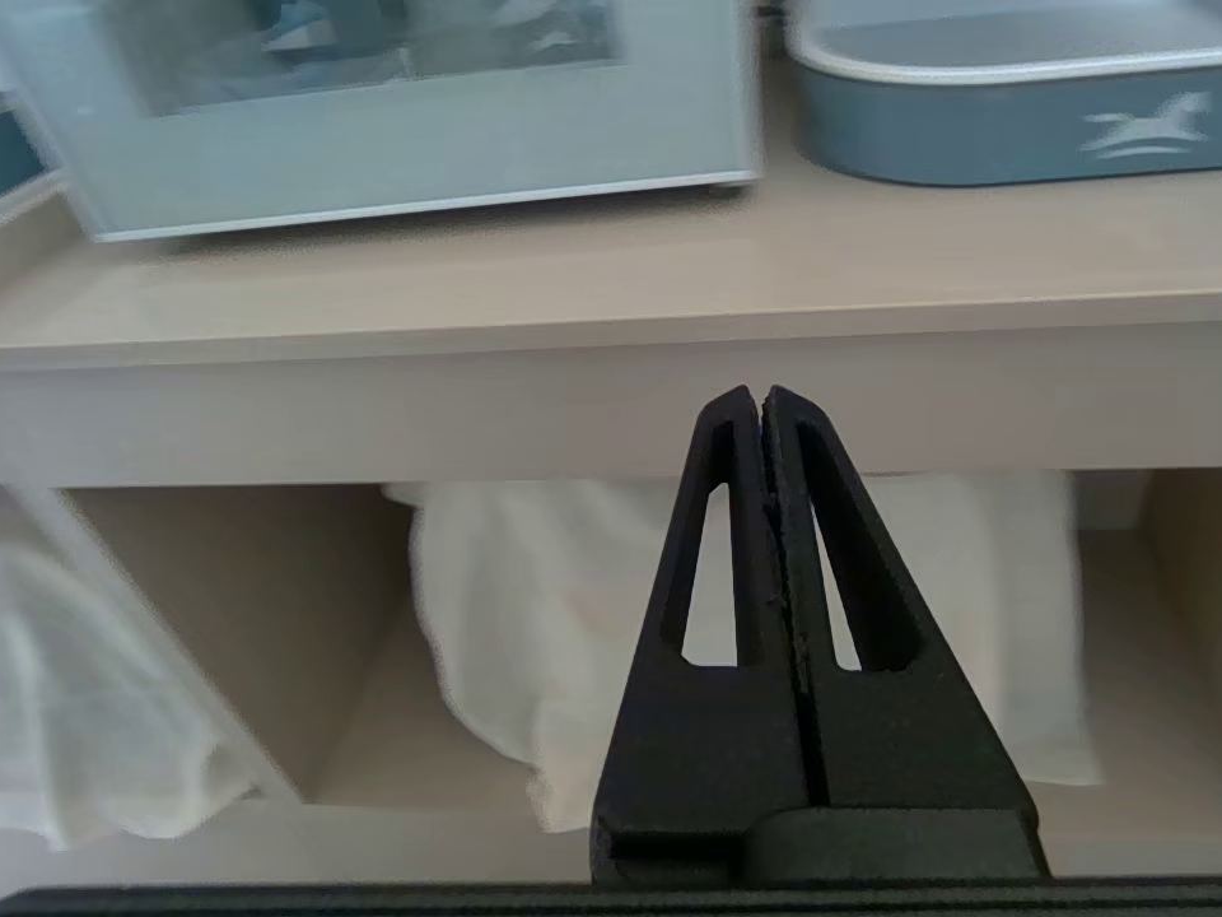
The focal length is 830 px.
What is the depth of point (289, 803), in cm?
74.0
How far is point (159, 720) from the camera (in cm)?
76.3
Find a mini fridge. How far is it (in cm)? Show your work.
Location: (382, 164)
Edge pixels: (27, 120), (758, 120)
Span in the image = 758 - 27 = 731 px
Physical span ≈ 37.6 cm
Distance from the camera = focal length × physical span / span in the image = 830 × 37.6 / 731 = 42.7 cm
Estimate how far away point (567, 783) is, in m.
0.697
